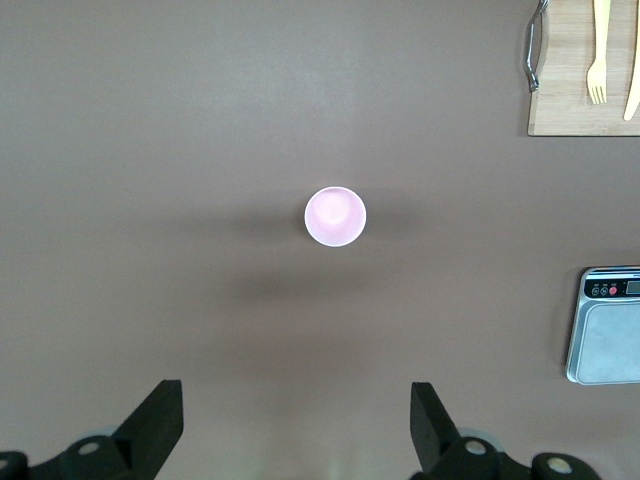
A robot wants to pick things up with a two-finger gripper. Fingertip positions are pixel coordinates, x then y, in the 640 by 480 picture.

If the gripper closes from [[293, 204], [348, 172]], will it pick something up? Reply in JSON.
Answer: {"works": false, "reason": "slips"}

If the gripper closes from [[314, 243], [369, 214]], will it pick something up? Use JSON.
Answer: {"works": true}

